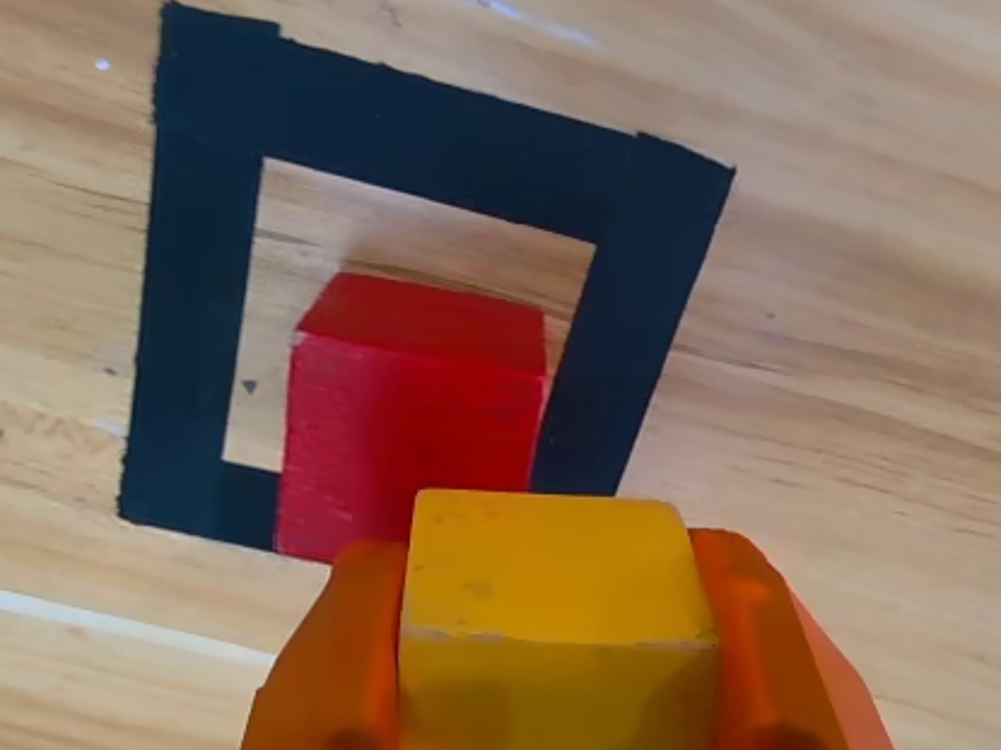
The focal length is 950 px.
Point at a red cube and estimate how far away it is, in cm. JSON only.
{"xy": [404, 403], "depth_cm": 14.8}
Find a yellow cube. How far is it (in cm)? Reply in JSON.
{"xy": [558, 604], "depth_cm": 12.3}
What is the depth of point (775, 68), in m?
0.160
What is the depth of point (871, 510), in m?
0.200
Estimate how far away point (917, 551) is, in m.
0.205
